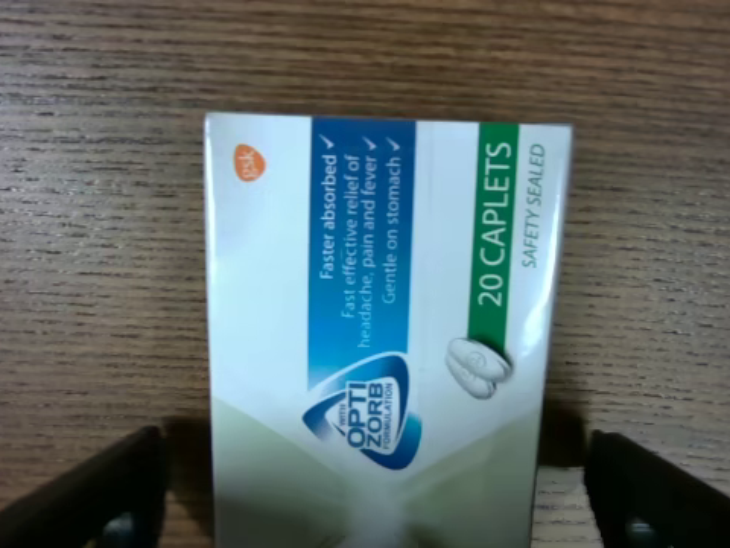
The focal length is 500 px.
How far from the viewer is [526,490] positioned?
7.7cm

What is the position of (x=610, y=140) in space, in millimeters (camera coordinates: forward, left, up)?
(91, -47, 25)

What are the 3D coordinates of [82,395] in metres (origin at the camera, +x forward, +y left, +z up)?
(0.099, 0.055, -0.024)

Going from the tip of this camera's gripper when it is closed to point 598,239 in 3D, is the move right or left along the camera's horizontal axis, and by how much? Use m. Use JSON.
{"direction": "right", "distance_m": 0.041}

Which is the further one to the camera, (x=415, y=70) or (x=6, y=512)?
(x=415, y=70)

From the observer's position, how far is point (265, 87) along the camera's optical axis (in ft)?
0.297

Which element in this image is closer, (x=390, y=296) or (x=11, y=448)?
(x=390, y=296)

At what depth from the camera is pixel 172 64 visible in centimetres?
9.0

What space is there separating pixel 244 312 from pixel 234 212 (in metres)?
0.015

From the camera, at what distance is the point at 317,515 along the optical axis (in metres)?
0.078

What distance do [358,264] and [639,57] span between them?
0.068 metres

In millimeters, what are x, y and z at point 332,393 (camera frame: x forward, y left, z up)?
(76, 5, -18)

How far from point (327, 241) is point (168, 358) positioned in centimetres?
4.8

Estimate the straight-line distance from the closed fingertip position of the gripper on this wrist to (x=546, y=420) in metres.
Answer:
0.033

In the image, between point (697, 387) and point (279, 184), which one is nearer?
point (279, 184)

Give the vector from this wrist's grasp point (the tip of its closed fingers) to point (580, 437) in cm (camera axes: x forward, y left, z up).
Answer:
(0.5, -4.0, 0.1)

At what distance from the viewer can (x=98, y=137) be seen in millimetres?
92

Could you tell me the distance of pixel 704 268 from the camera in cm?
9.5

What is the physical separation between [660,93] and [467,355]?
0.064 metres

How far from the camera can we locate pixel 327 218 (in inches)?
2.79

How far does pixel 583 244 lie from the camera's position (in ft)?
0.310

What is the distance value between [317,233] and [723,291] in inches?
3.28

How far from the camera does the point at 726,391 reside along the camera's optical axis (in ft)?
0.323

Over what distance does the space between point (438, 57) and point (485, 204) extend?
0.036 metres
